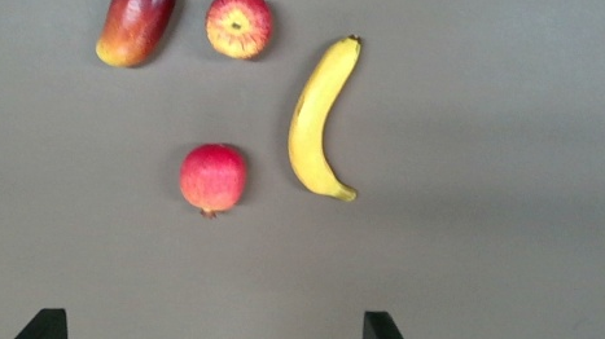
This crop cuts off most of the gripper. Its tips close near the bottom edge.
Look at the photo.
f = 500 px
Q1. Looking at the image, how far left or right of the fingertips is the banana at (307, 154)? Reply in plain English.
A1. Lining my fingers up with the banana takes a sideways move of 8cm right.

Q2. Would moving the gripper 20cm in its pointing direction leave it still before the banana? Answer yes or no.
A2. Yes

Q3. the small red apple at (237, 20) relative to the jaws, all three axes please
Reply in plain English.
A3. For the tool tip to get to the small red apple at (237, 20), move it 0cm right, 16cm up and 38cm forward.

